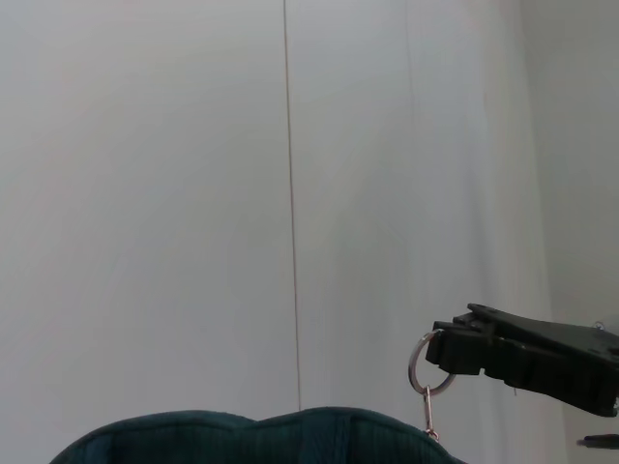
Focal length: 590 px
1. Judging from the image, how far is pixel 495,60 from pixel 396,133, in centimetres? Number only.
55.4
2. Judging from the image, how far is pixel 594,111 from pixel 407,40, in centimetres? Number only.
67.4
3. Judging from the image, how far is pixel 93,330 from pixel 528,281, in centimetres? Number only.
106.3
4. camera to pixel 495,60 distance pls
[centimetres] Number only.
131.2
